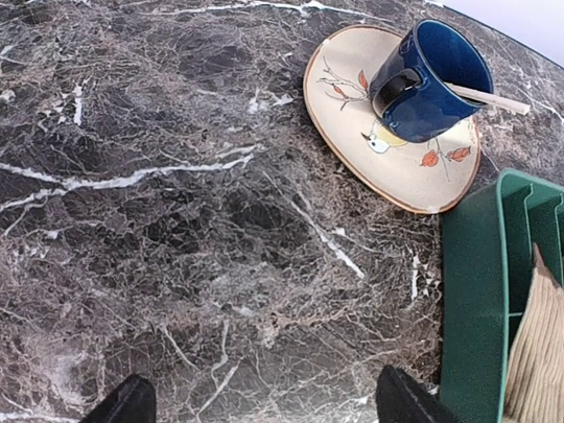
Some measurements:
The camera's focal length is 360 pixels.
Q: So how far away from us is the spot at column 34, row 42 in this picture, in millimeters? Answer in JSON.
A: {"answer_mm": 249}
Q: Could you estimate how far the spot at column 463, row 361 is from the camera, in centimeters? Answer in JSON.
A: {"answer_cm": 25.1}
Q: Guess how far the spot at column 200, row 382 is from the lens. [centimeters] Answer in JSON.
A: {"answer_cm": 22.5}
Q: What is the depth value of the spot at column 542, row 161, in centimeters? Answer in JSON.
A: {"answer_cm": 41.7}
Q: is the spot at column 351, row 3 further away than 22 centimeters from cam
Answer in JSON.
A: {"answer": true}
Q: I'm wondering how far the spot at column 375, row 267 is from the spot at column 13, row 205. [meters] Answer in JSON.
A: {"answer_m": 0.292}
